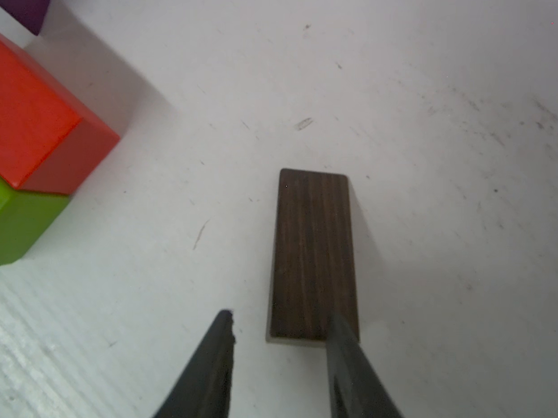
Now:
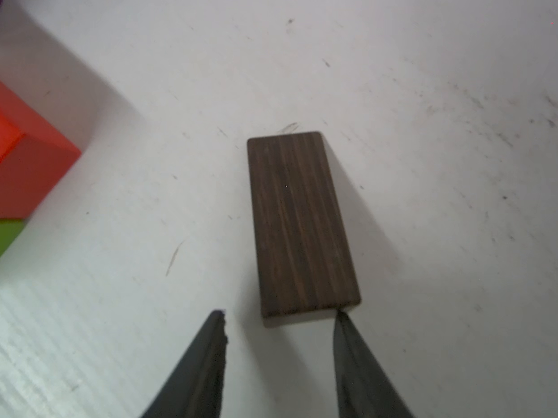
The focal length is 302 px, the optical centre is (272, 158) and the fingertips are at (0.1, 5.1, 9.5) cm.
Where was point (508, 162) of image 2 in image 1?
[500, 159]
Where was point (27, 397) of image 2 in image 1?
[70, 351]
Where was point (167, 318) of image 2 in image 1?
[194, 286]
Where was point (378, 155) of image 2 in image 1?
[384, 149]
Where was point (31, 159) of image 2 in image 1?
[83, 141]
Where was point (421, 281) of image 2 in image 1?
[418, 262]
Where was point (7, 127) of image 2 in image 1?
[68, 112]
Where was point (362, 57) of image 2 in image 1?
[371, 61]
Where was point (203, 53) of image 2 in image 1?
[228, 53]
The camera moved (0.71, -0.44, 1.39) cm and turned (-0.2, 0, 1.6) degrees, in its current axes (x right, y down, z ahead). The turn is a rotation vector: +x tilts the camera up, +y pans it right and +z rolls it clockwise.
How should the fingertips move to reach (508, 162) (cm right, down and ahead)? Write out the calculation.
Same point in image 1: (500, 159)
Lens distortion: small
Corrected for the turn = (500, 159) rotated by (0.2, 0, -1.6) degrees = (500, 152)
Parallax in y = 152 - 162 = -10 px
Pixels from centre = 152 - 158 = -6 px
Depth = (focal length * move down - pixels from centre * move ahead) / parallax = (302 * (-0.44) - (-6) * 1.39) / (-10) = (-132.88 - (-8.34)) / (-10) = -124.54 / (-10) = 12.5 cm
Right of the camera = (x - centre x) * depth / focal length = (508 - 272) * 12.5 / 302 = 9.8 cm
Down from the camera = (y - centre y) * depth / focal length = (162 - 158) * 12.5 / 302 = 0.2 cm
Offset = (right, down, depth) - fingertips = (9.8, 0.2, 12.5) - (0.1, 5.1, 9.5) = (9.7, -4.9, 3.0) cm
Between the fingers? no
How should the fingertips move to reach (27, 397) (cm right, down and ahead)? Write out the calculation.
Same point in image 1: (70, 351)
Lens distortion: small
Corrected for the turn = (70, 351) rotated by (0.2, 0, -1.6) degrees = (76, 355)
Parallax in x = 76 - 27 = 49 px
Pixels from centre = 76 - 272 = -196 px
Depth = (focal length * move right - pixels from centre * move ahead) / parallax = (302 * 0.71 - (-196) * 1.39) / 49 = (214.42 - (-272.44)) / 49 = 486.86 / 49 = 9.9 cm
Right of the camera ~ -8.1 cm
Down from the camera ~ 7.3 cm
Offset = (right, down, depth) - fingertips = (-8.1, 7.3, 9.9) - (0.1, 5.1, 9.5) = (-8.2, 2.2, 0.4) cm
Between the fingers? no
